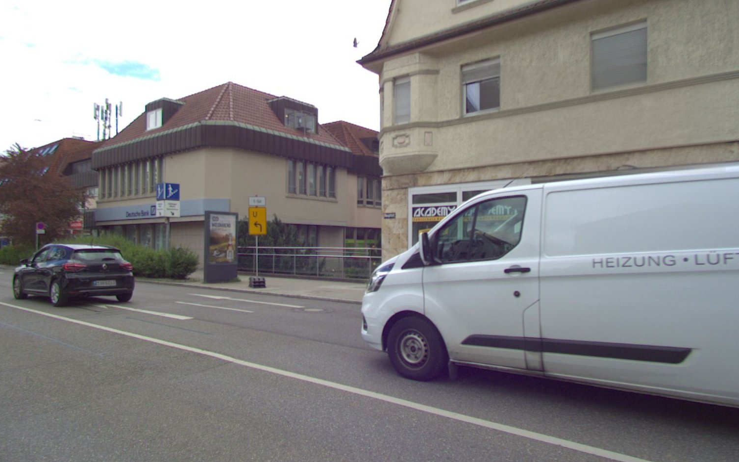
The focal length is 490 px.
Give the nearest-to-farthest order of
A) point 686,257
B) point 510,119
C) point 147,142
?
1. point 686,257
2. point 510,119
3. point 147,142

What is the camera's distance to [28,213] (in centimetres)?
2993

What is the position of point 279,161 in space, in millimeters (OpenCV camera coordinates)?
(-5694, -4223, 30367)

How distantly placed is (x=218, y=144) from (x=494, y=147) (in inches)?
711

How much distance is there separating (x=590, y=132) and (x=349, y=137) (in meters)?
29.8

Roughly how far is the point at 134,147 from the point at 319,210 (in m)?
12.9

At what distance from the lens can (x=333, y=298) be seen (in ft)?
43.2

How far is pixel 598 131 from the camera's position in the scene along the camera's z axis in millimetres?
11937

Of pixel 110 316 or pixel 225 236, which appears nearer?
pixel 110 316

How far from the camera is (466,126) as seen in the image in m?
14.1

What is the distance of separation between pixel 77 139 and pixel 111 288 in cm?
6401

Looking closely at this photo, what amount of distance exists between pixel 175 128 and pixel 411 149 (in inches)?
808

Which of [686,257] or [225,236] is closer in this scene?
[686,257]

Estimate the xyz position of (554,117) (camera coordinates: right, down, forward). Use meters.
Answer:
(4.56, -2.73, 12.54)

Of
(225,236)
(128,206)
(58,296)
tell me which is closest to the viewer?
(58,296)

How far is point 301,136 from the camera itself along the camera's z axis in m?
32.5

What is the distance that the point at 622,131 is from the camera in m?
11.6

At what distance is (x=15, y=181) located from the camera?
3163 centimetres

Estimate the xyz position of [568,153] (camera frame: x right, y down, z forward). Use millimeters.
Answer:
(4817, -1837, 12331)

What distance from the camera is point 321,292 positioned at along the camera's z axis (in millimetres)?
14820

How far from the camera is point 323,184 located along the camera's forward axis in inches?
1354

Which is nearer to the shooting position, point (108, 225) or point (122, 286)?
point (122, 286)

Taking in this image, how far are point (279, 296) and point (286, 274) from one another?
30.0 ft
